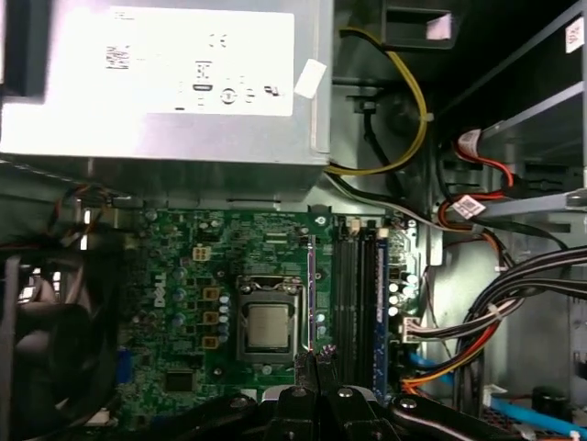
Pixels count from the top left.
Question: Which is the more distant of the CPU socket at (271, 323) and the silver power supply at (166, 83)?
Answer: the CPU socket

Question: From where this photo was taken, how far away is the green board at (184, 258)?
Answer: 0.276 metres

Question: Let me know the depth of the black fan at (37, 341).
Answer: 0.154 metres

